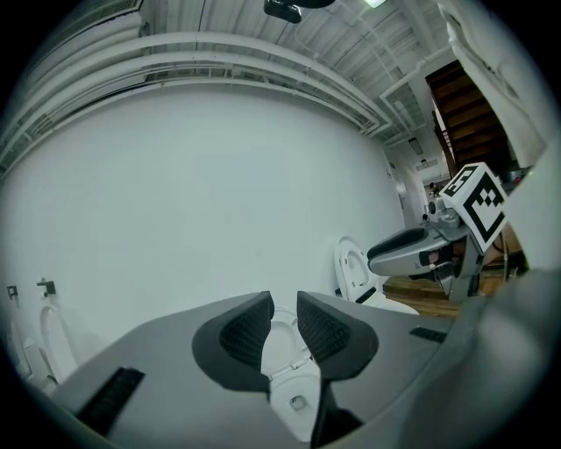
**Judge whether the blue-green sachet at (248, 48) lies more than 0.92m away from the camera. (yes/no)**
I don't see the blue-green sachet anywhere in the frame.

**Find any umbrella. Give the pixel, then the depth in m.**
I can't see the umbrella here.

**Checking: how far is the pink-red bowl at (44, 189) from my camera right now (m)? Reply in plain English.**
I can't answer that: there isn't a pink-red bowl in the photo.

